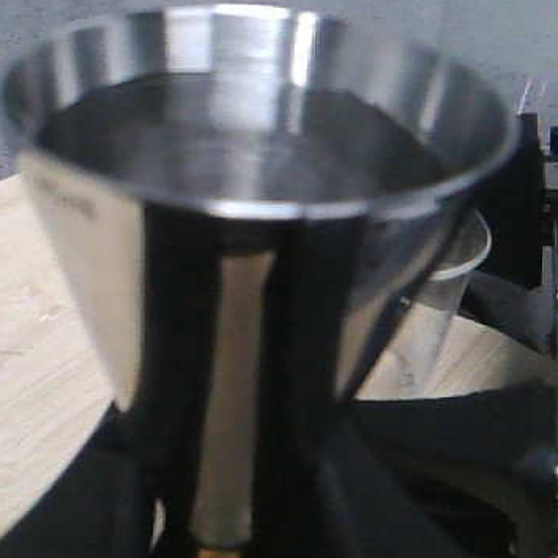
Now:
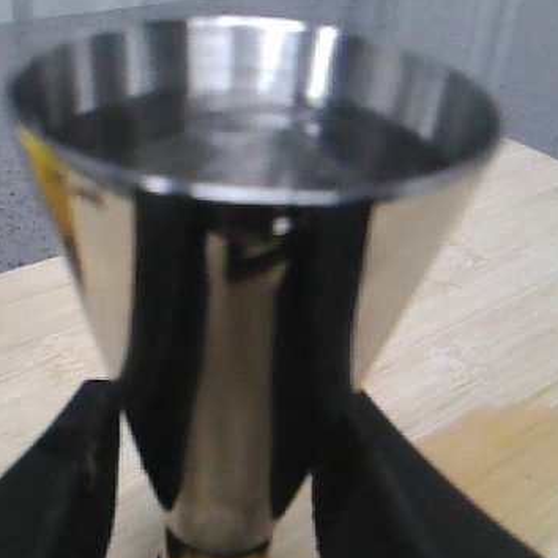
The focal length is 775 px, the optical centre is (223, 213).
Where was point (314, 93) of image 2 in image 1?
moved
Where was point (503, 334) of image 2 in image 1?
[51, 417]
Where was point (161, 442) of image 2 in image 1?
on the gripper
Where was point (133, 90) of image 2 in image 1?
moved
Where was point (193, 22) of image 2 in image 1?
moved
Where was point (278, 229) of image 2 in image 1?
moved
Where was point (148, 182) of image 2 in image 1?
moved
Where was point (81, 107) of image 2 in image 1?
moved
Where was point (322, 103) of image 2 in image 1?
moved
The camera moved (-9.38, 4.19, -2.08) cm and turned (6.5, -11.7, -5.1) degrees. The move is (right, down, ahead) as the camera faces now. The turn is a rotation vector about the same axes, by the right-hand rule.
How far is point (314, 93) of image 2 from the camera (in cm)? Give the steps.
Same point in image 1: it moved, so can't triangulate
Estimated depth ≈ 9.3 cm
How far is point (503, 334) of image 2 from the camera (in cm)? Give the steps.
Same point in image 1: (51, 417)
Lens distortion: small
Without the rotation = (51, 417) rotated by (-6.5, 11.7, 5.1) degrees = (187, 498)
Shift in x = 187 - 503 = -316 px
Pixels from centre = 187 - 223 = -36 px
Depth = (focal length * move right - pixels from centre * move ahead) / shift = (775 * (-9.38) - (-36) * (-2.08)) / (-316) = (-7269.5 - 74.88) / (-316) = -7344.38 / (-316) = 23.2 cm
